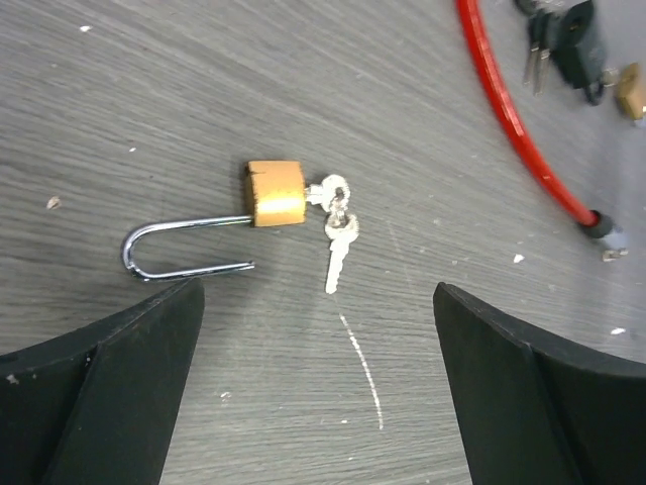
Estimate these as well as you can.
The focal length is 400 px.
Estimate the distance between the camera and the small brass padlock seen at (276, 193). Measure in mm. 177
In terms of distance to the camera, which is greater: the surface at (164, 50) or the surface at (298, 441)? surface at (298, 441)
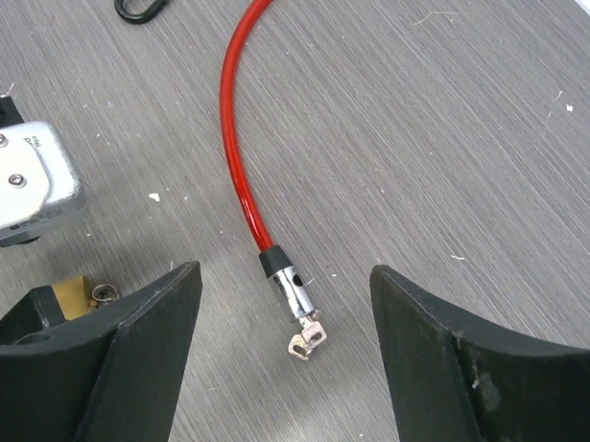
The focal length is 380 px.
Estimate the distance between the camera and the surface at (353, 8). Measure in mm. 409
In terms of distance to the camera, which is greater: the surface at (484, 206) or the surface at (318, 428)? surface at (484, 206)
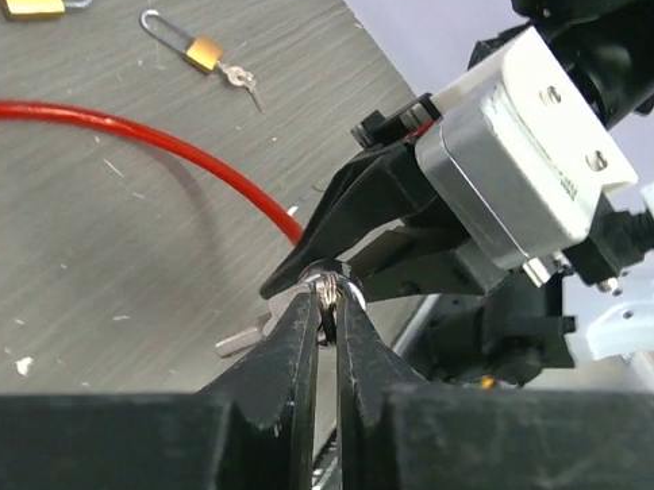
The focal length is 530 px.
Estimate the distance between the camera and the small silver key seen at (329, 285). Measure in mm. 162
In terms of distance to the camera, which is greater: the surface at (273, 234) or the surface at (96, 300)? surface at (273, 234)
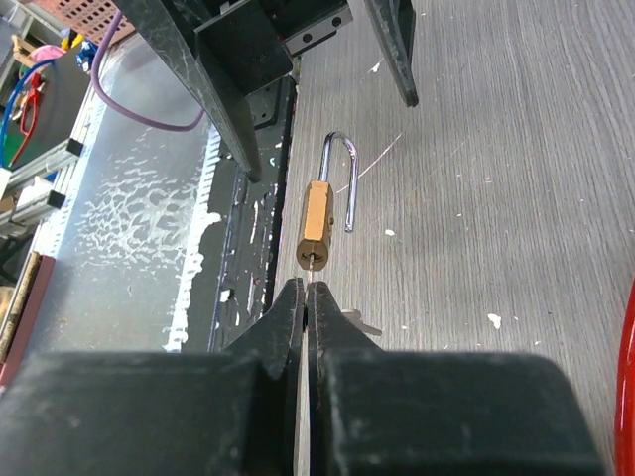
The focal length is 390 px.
Estimate the distance between the camera and the surface at (327, 108). Measure in mm. 420
In terms of distance to the camera, which is greater: the surface at (284, 156) or the small brass padlock seen at (316, 223)? surface at (284, 156)
